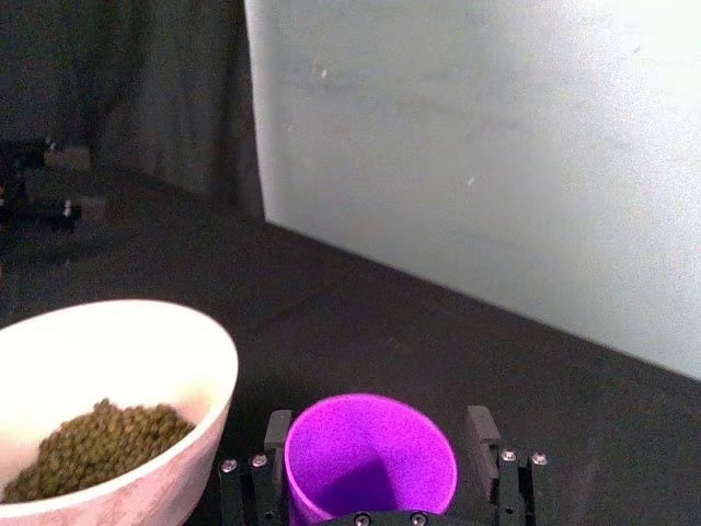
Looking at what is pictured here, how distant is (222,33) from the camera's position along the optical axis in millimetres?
787

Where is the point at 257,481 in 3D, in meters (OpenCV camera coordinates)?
(-0.027, 0.065, 0.128)

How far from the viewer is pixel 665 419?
0.300 meters

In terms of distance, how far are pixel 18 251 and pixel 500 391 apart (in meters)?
0.506

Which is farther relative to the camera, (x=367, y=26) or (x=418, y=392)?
(x=367, y=26)

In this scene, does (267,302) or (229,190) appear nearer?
(267,302)

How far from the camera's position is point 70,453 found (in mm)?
225

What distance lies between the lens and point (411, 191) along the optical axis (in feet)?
2.527

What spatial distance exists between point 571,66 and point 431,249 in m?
0.353

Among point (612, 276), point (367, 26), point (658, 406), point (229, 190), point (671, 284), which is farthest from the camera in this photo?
point (229, 190)

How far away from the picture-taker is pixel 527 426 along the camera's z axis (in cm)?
28.8

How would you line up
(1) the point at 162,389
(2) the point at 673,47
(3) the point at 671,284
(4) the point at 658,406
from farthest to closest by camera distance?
(3) the point at 671,284 → (2) the point at 673,47 → (4) the point at 658,406 → (1) the point at 162,389

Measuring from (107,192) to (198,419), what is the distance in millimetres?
536

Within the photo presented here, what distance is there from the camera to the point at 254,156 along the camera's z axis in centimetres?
85.4

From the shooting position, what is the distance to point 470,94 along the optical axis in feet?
2.162

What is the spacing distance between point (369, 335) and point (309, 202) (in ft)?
1.966

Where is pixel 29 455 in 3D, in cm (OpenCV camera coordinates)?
(-16.7, 10.0, 22.2)

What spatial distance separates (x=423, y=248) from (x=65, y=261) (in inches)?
21.84

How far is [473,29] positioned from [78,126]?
2.232 feet

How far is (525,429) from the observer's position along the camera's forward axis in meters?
0.287

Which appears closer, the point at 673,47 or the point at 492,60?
the point at 673,47

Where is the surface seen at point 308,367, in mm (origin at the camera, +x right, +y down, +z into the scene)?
(-32, 79, 330)

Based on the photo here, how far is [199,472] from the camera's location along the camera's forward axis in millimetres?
193
